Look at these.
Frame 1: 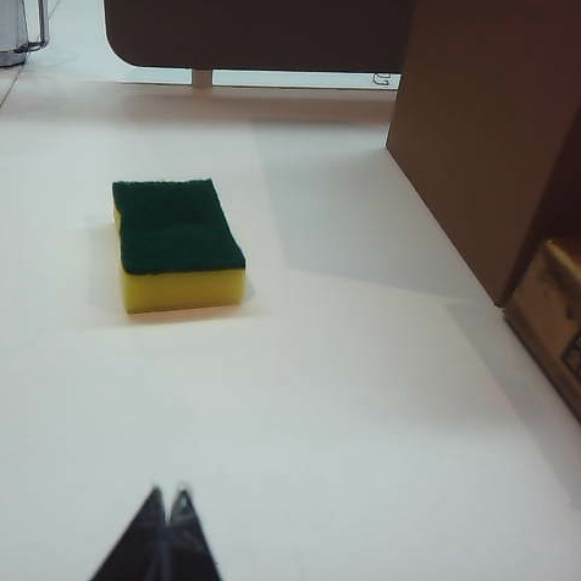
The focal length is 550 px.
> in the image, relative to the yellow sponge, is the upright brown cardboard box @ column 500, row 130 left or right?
right
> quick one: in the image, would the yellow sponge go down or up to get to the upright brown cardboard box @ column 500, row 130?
up
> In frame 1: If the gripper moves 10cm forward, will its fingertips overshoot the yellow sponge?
No
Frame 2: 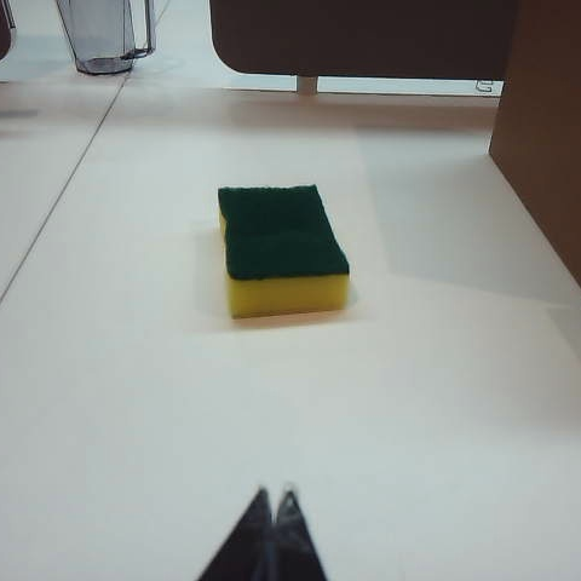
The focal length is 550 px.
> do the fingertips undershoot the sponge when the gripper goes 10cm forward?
Yes
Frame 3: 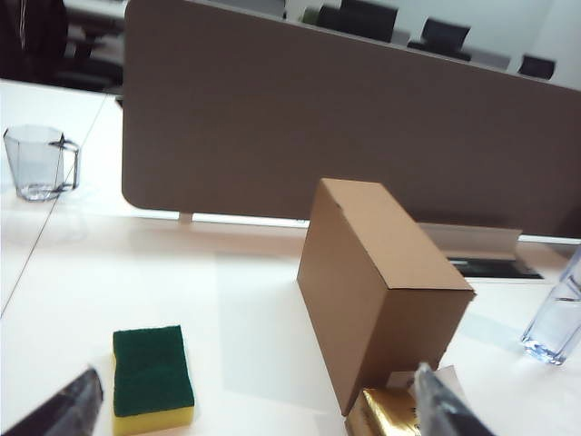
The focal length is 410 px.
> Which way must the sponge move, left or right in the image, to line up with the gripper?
right
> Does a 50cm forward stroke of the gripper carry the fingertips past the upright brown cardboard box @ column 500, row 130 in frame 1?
Yes
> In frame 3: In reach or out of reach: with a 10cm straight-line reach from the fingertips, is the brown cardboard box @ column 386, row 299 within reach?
No
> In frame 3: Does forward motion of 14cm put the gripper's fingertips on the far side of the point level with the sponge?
No
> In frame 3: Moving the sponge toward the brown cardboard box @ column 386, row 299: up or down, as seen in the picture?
up
